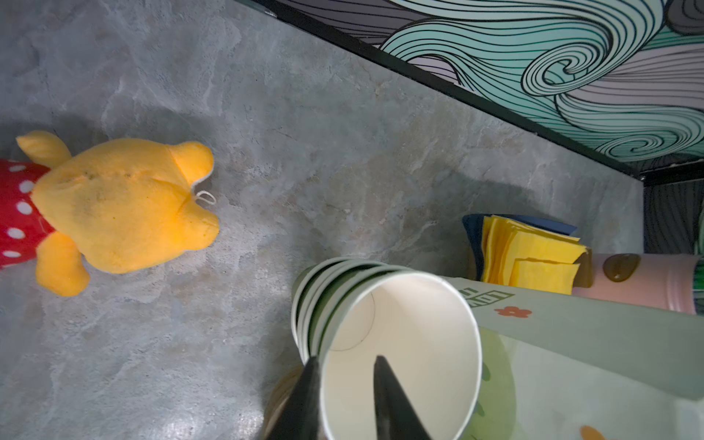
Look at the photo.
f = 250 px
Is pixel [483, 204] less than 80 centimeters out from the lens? Yes
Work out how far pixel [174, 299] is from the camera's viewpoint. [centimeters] 26.4 centimeters
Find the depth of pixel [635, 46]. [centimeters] 34.3 centimeters
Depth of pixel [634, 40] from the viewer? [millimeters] 335 millimeters
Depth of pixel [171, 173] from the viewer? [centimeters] 21.3 centimeters
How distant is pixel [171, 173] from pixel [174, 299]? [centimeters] 13.0 centimeters
